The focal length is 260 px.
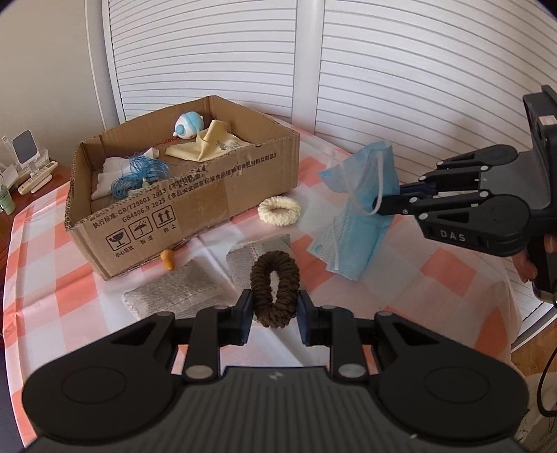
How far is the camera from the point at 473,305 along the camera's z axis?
201 millimetres

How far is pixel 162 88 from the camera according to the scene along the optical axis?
639 millimetres

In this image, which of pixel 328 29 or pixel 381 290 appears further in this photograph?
pixel 328 29

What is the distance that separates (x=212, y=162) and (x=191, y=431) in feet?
0.71

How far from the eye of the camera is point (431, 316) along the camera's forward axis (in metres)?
0.20

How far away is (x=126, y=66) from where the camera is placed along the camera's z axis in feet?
2.08

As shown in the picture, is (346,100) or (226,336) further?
(346,100)

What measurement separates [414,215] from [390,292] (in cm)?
7.8

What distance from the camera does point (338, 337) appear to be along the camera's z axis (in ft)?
0.26

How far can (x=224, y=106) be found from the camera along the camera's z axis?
1.274 feet

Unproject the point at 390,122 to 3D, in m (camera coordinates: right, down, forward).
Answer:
(0.207, -0.200, 0.402)

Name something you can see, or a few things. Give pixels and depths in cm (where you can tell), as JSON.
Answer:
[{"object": "cream scrunchie", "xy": [279, 210], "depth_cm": 29.9}, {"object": "cardboard box", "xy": [194, 205], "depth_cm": 23.9}, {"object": "brown scrunchie", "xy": [274, 288]}, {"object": "checked tablecloth", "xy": [435, 278], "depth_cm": 22.7}, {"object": "yellow cloth", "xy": [205, 146], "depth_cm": 32.5}, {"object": "round blue-and-white toy", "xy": [188, 126], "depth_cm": 37.9}]

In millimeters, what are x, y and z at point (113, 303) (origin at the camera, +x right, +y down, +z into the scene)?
(-155, 66, 208)

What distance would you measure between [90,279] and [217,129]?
26.5 centimetres

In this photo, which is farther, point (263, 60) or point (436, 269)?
point (263, 60)

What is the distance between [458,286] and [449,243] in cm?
10.7

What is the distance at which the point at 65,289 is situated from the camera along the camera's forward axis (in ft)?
0.69

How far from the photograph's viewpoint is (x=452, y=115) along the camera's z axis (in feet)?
1.08
